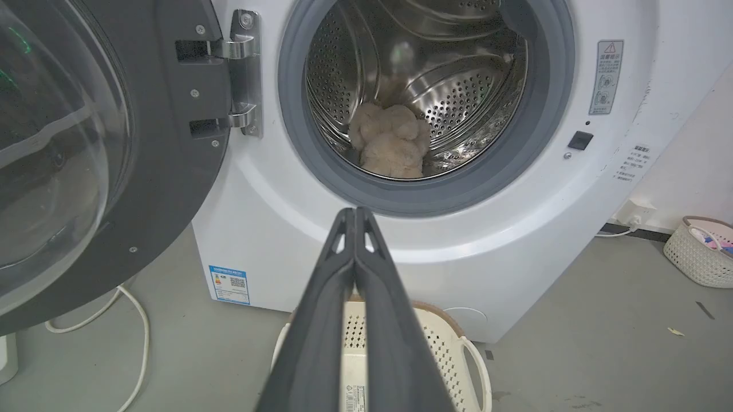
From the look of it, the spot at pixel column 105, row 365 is 47.0 cm from the camera.
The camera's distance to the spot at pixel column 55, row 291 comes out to 27.6 cm.
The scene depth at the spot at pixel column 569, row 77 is 29.6 cm.
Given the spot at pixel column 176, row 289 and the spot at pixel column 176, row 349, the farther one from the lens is the spot at pixel column 176, row 289.
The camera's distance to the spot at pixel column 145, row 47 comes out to 22.5 cm.
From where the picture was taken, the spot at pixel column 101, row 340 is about 49.9 cm away.
